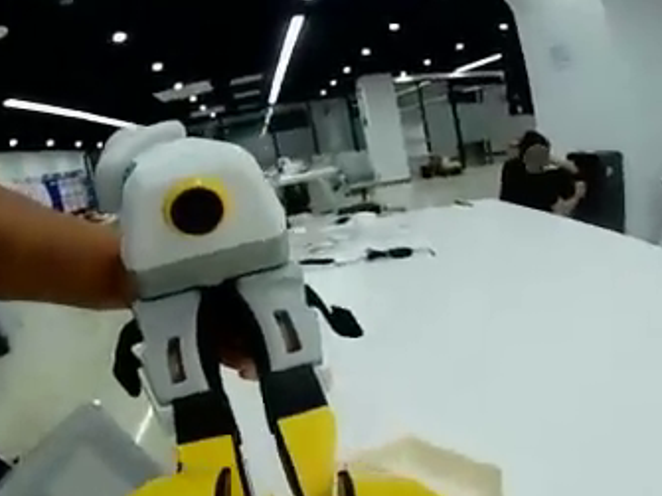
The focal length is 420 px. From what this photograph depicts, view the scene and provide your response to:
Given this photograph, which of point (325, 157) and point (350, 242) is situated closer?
point (350, 242)

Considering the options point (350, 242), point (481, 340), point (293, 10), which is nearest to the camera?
point (481, 340)

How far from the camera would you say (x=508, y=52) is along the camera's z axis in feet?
11.12

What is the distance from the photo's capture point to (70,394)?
2.27 metres

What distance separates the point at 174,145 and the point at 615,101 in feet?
9.67

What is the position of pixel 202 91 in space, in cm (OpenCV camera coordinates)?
(-179.5, -229.6, 555.8)

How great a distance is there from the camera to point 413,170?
6.14 metres

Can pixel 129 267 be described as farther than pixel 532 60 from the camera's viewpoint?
No

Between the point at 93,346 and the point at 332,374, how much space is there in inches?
123.29

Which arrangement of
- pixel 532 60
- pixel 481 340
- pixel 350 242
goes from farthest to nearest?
pixel 532 60
pixel 350 242
pixel 481 340

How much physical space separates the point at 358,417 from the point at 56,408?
2.49 meters

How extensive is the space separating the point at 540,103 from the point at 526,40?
0.53 metres

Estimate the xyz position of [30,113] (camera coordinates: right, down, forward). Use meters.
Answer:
(-3.914, -1.924, 4.325)

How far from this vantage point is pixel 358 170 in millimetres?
6038

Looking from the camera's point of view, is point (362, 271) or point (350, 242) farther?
point (350, 242)

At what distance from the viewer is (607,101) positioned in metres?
2.23

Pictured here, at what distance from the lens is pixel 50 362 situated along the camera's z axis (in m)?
2.79

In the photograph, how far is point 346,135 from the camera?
6.04m

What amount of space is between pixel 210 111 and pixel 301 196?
6.106 feet

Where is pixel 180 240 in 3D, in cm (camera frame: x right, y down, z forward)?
(-6.6, -0.4, 17.7)

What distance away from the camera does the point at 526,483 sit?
35.7 centimetres

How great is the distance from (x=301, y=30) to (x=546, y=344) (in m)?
4.81

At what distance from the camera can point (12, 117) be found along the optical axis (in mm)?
4176
